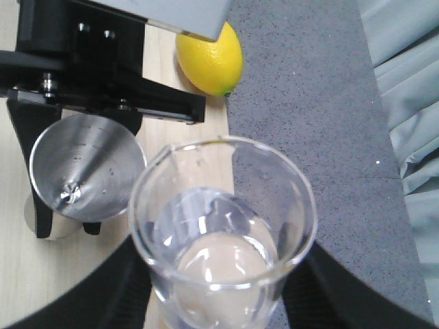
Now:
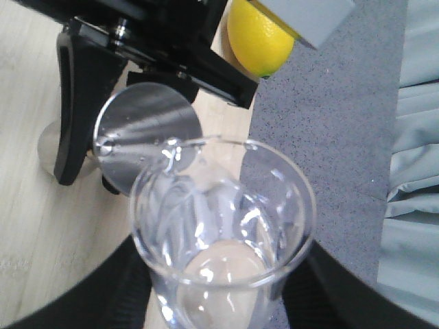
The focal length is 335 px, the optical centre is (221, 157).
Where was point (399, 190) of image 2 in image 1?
[408, 163]
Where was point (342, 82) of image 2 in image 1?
[313, 79]
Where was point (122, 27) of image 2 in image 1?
[48, 80]
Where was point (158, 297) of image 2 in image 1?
on the gripper
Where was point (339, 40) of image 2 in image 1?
[297, 43]
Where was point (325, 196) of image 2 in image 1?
[332, 190]
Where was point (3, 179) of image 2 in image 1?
[2, 257]
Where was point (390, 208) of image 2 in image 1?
[406, 183]
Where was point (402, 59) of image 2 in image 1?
[367, 41]
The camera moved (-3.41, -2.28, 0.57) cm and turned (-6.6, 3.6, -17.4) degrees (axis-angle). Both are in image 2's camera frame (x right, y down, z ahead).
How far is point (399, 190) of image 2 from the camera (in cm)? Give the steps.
Same point in image 1: (408, 163)
Lens distortion: small
With the camera's turn undone = (408, 163) rotated by (6.6, -3.6, 17.4) degrees = (377, 176)
Shift in x = 377 - 399 = -22 px
Pixels from centre = 377 - 221 = 156 px
Depth = (focal length · move right - pixels from centre · move ahead) / shift = (335 · (-3.41) - 156 · 0.57) / (-22) = (-1142.35 - 88.92) / (-22) = -1231.27 / (-22) = 56.0 cm
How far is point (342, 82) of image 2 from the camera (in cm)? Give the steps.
Same point in image 1: (313, 79)
Lens distortion: small
With the camera's turn undone = (313, 79) rotated by (6.6, -3.6, 17.4) degrees = (318, 68)
Shift in x = 318 - 342 = -24 px
Pixels from centre = 318 - 221 = 97 px
Depth = (focal length · move right - pixels from centre · move ahead) / shift = (335 · (-3.41) - 97 · 0.57) / (-24) = (-1142.35 - 55.29) / (-24) = -1197.64 / (-24) = 49.9 cm
